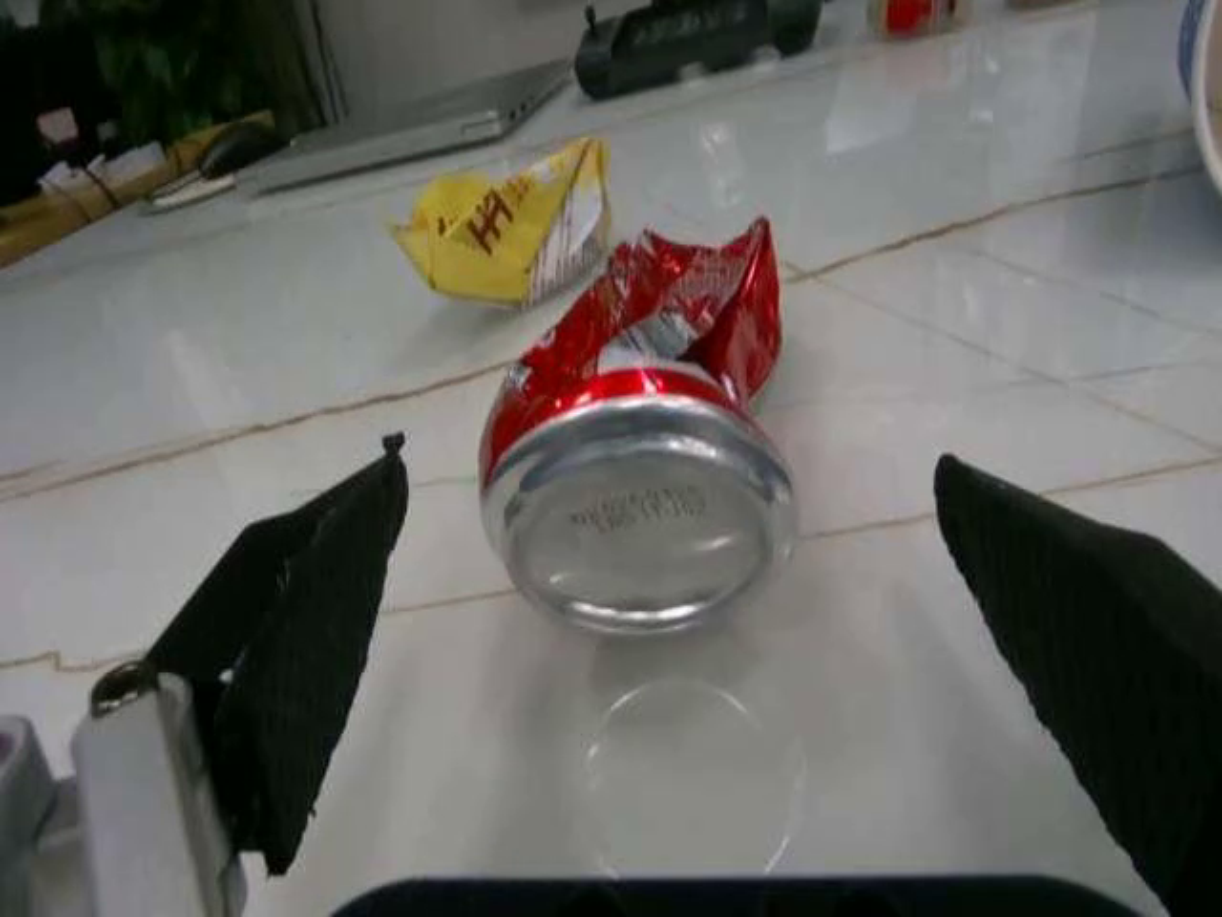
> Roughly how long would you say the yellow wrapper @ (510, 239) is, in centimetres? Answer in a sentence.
It comes to about 8.8 centimetres.
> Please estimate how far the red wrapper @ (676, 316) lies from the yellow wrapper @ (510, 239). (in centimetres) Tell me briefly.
13.4 centimetres or so.
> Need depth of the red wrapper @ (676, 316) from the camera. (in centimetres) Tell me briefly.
About 15.9 centimetres from the camera.
